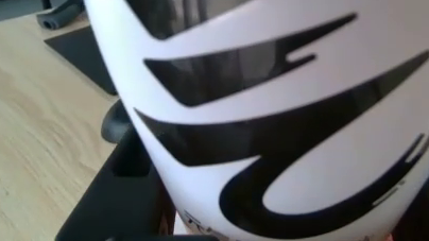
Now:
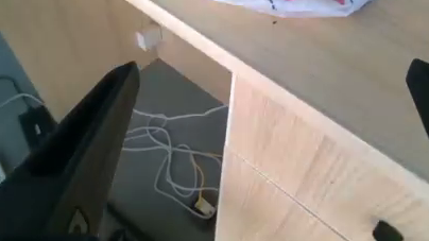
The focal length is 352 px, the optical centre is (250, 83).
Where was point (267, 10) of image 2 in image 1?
out of view
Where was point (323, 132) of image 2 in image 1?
out of view
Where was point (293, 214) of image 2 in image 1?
out of view
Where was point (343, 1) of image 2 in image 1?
out of view
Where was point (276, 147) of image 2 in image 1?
out of view
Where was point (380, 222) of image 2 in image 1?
out of view
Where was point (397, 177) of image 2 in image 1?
out of view
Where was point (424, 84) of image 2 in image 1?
on the gripper
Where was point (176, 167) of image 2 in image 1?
out of view
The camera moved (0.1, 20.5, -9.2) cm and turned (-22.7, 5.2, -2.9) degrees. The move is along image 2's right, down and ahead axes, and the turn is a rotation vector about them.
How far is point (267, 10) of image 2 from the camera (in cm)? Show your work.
Same point in image 1: out of view, so can't triangulate
Depth ≈ 28.1 cm
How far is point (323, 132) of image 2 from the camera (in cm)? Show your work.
Same point in image 1: out of view, so can't triangulate
Depth ≈ 24.0 cm
